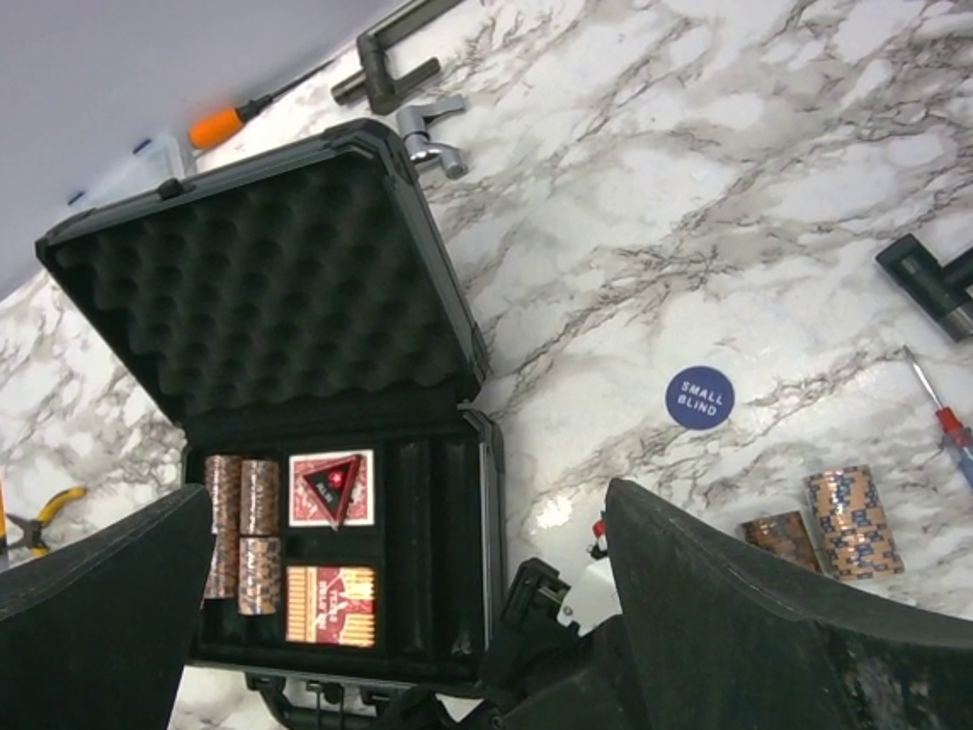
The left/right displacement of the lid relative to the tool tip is 0.112 metres to the left.
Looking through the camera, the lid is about 0.506 metres away.
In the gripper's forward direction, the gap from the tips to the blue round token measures 0.250 metres.
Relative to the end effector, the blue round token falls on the right.
